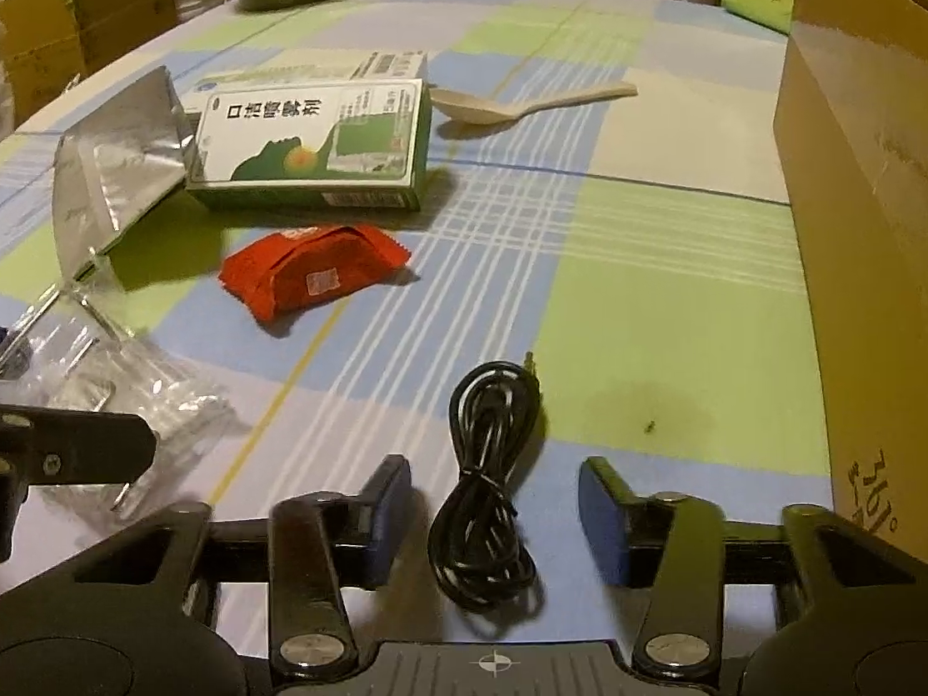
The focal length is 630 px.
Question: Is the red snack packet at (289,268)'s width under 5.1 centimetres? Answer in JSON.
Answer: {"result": true}

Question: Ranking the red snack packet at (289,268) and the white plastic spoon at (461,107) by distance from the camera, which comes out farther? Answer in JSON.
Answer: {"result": "white plastic spoon"}

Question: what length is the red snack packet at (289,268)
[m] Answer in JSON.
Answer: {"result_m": 0.067}

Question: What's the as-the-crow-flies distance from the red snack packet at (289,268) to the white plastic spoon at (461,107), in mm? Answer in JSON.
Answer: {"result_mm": 163}

